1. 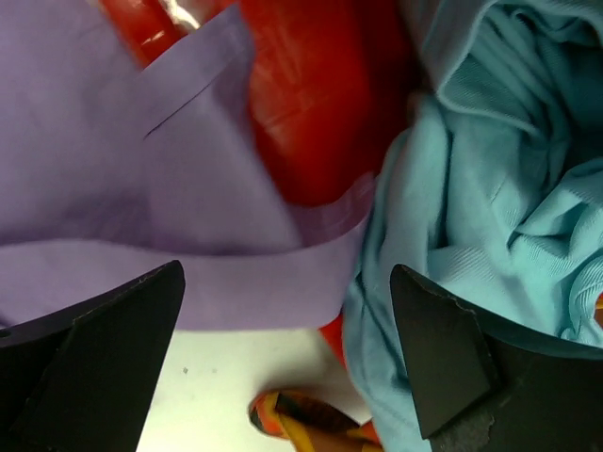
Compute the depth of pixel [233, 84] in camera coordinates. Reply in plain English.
Roughly 18.7 centimetres.
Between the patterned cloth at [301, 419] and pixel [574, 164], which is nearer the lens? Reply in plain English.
Closer: pixel [574, 164]
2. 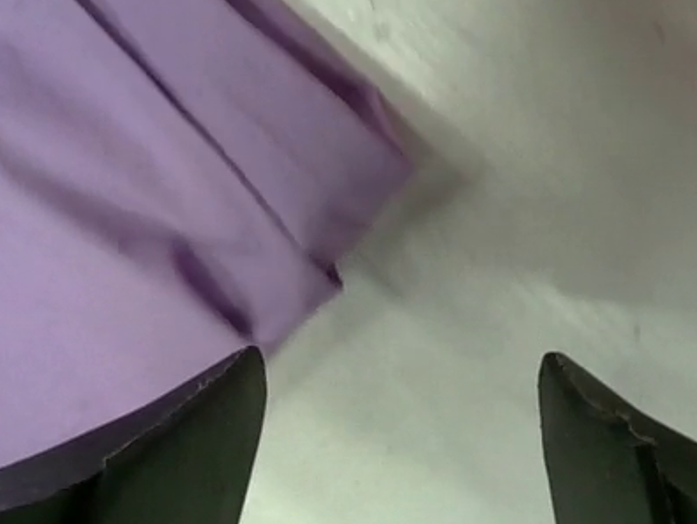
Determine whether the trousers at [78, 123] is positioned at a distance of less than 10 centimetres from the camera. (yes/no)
no
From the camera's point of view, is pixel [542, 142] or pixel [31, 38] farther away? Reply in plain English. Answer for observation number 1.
Pixel [542, 142], I'd say.
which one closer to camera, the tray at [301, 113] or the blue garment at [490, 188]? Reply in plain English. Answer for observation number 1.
Going with the blue garment.
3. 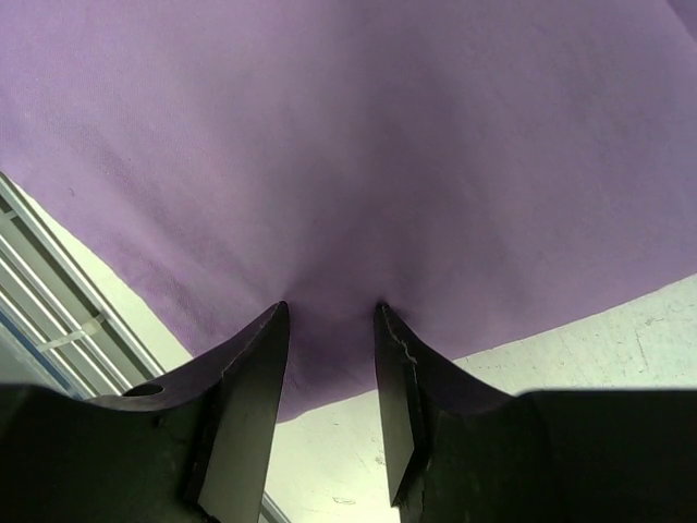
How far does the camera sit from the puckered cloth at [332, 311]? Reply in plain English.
It's about 15.7 centimetres away.
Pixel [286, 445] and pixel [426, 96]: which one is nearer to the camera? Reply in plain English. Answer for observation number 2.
Looks like pixel [426, 96].
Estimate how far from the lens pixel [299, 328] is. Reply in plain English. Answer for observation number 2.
Approximately 19.7 centimetres.
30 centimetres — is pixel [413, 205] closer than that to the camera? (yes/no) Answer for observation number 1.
yes
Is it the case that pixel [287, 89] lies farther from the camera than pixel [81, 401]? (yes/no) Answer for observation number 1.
yes
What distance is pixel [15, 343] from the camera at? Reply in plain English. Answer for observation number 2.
Roughly 24.4 centimetres from the viewpoint.
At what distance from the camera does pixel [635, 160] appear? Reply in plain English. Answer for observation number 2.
14.4 centimetres.
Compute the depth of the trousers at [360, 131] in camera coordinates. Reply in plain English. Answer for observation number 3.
That's 12.1 centimetres.
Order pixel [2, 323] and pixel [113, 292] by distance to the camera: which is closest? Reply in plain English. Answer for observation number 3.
Pixel [113, 292], I think.
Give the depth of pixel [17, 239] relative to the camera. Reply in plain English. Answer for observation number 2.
It's 22.3 centimetres away.
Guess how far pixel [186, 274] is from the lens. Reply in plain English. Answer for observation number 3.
16.6 centimetres or so.
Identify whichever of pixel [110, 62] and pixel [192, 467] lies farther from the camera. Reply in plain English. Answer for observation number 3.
Pixel [110, 62] is more distant.
